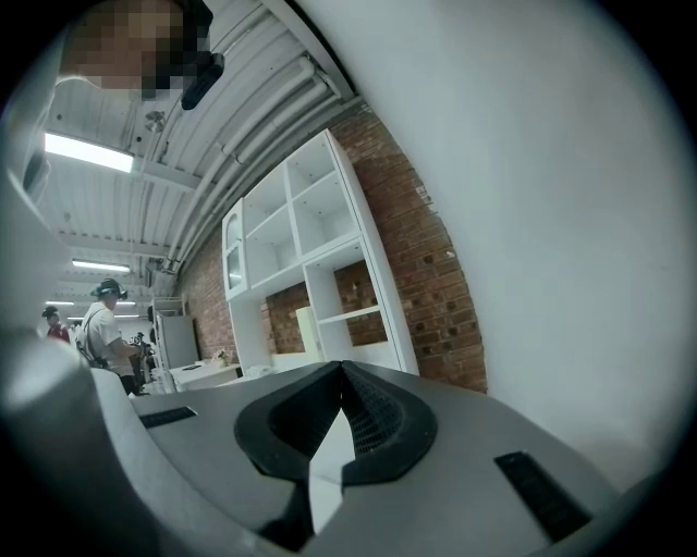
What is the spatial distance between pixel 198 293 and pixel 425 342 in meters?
2.789

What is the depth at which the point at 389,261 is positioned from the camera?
79.1cm

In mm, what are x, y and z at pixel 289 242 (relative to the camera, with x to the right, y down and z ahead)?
(-382, -222, 1002)

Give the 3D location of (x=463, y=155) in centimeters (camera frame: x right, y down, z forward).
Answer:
(28.5, -30.5, 30.5)

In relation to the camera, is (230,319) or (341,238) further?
(230,319)

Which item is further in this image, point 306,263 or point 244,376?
point 244,376

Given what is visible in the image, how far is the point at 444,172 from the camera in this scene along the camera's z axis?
1.492ft

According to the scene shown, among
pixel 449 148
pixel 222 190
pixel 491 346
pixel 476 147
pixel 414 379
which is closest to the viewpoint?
pixel 414 379

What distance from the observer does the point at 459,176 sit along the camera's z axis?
38.0 centimetres

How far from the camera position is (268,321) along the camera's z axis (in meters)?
1.138

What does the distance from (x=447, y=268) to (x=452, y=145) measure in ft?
1.631

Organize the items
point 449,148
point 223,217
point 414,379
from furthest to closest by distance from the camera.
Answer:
1. point 223,217
2. point 449,148
3. point 414,379

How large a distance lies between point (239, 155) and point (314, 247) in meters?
1.240

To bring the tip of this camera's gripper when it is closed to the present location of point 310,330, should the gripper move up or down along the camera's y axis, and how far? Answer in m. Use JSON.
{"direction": "down", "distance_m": 0.149}

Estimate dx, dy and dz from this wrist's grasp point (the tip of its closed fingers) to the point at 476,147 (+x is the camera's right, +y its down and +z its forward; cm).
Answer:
(28.0, -33.1, 13.7)

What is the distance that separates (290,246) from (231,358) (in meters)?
1.406

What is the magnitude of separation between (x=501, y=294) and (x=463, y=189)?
0.318 metres

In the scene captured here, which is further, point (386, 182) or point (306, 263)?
point (386, 182)

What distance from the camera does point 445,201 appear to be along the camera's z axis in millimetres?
561

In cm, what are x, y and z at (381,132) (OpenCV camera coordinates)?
(20.9, -93.1, 84.6)

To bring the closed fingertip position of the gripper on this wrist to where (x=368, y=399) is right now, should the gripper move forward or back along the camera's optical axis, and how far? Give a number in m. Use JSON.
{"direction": "back", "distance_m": 0.033}

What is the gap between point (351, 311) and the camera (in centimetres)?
86.1

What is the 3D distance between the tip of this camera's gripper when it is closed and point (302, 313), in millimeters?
547

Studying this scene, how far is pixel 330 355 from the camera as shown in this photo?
0.605 metres

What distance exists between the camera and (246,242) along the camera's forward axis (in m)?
0.861

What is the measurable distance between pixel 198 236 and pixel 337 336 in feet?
7.793

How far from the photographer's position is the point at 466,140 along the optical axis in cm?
26.1
